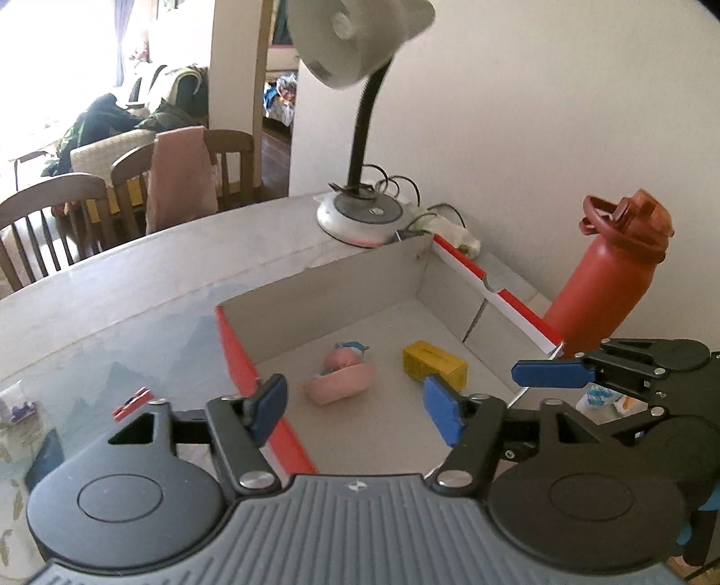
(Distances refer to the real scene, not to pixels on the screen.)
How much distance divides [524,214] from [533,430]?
1.923 feet

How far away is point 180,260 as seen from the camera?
0.461 metres

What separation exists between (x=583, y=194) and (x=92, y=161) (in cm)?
189.4

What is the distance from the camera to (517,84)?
0.463 m

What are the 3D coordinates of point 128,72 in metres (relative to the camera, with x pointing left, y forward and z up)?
(2.732, 2.635, 2.728)

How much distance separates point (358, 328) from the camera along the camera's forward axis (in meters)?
0.416

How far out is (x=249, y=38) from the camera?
1.403 meters

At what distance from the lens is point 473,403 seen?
0.338 feet

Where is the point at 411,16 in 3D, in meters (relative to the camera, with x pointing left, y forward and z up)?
(-0.061, 0.279, 0.322)

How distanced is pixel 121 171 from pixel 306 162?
1.918 feet

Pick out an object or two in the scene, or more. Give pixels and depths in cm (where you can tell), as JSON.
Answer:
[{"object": "small yellow box", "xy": [434, 362], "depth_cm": 33.6}, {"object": "tall red bottle", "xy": [603, 279], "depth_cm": 32.6}, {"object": "pink boat-shaped dish", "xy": [342, 378], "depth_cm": 31.3}, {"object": "small red clip", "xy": [132, 402]}]

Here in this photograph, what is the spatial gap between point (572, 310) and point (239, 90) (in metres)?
1.989

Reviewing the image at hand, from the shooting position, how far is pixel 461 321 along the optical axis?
0.411m

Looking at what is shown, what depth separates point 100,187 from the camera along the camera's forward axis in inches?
24.97

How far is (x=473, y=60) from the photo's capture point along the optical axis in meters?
0.502

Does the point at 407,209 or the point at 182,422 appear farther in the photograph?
the point at 407,209

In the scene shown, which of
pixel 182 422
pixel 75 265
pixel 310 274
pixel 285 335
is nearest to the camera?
pixel 182 422

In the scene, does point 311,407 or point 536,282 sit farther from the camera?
point 536,282
